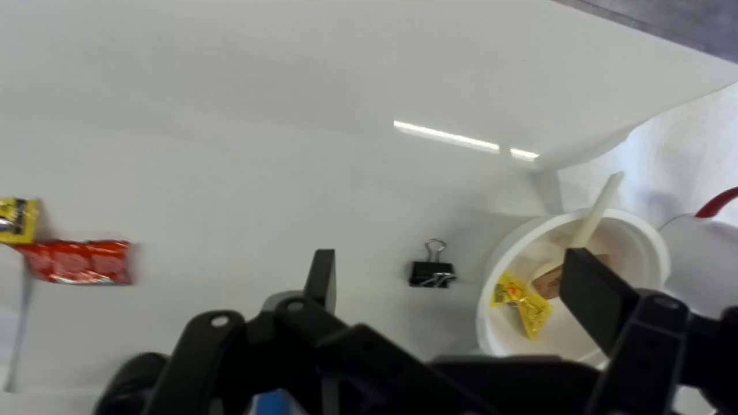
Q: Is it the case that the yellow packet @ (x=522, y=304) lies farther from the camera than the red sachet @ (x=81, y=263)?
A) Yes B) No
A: A
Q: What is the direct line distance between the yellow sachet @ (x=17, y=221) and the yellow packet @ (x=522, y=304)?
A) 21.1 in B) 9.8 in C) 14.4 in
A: C
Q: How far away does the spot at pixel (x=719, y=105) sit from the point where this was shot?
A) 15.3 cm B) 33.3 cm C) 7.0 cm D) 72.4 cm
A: B
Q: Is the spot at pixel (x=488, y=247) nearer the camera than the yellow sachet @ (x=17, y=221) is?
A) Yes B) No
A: B
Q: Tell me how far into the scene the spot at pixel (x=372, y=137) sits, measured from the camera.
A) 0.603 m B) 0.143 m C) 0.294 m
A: C
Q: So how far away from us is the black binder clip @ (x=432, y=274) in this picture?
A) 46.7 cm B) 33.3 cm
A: B
